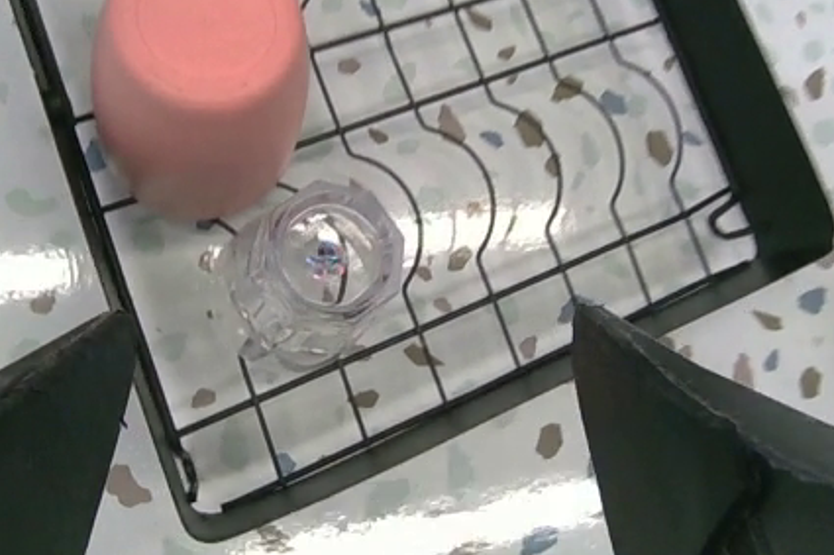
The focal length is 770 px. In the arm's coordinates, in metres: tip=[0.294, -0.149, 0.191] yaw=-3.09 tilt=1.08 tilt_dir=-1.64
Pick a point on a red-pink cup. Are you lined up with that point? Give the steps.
Red-pink cup: pixel (199, 51)
Where the gripper would land, going straight down: (277, 347)
Gap right in the picture ≈ -0.034 m
Gap up in the picture ≈ 0.074 m
Picture right, in the arm's axes = (cos(yaw), sin(yaw)) = (cos(-3.09), sin(-3.09)) = (-0.999, -0.052)
Picture up, in the arm's axes = (-sin(yaw), cos(yaw)) = (0.052, -0.999)
Move = gap right * picture right + gap up * picture up = -0.034 * (-0.999, -0.052) + 0.074 * (0.052, -0.999) = (0.038, -0.072) m
Goal = tip + move = (0.294, -0.149) + (0.038, -0.072) = (0.332, -0.221) m
Length of the move = sqrt(0.038^2 + (-0.072)^2) = 0.081 m
Lined up (within 0.02 m)? 0.081 >= 0.02, so no
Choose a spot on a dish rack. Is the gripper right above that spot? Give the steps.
Dish rack: pixel (544, 81)
Where the gripper would land, going straight down: (277, 347)
Gap right in the picture ≈ 0.128 m
Gap up in the picture ≈ 0.131 m
Picture right, in the arm's axes = (cos(yaw), sin(yaw)) = (cos(-3.09), sin(-3.09)) = (-0.999, -0.052)
Picture up, in the arm's axes = (-sin(yaw), cos(yaw)) = (0.052, -0.999)
Move = gap right * picture right + gap up * picture up = 0.128 * (-0.999, -0.052) + 0.131 * (0.052, -0.999) = (-0.121, -0.138) m
Goal = tip + move = (0.294, -0.149) + (-0.121, -0.138) = (0.173, -0.287) m
Length of the move = sqrt((-0.121)^2 + (-0.138)^2) = 0.184 m
Lined up (within 0.02 m)? 0.184 >= 0.02, so no
